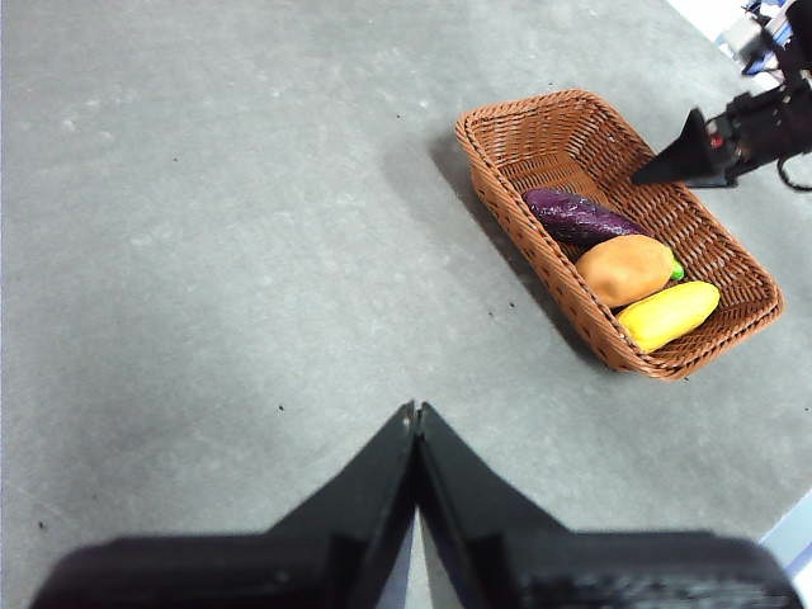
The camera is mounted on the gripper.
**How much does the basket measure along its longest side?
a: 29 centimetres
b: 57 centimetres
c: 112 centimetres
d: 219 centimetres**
a

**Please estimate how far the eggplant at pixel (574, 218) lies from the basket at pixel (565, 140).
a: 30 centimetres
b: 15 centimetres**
b

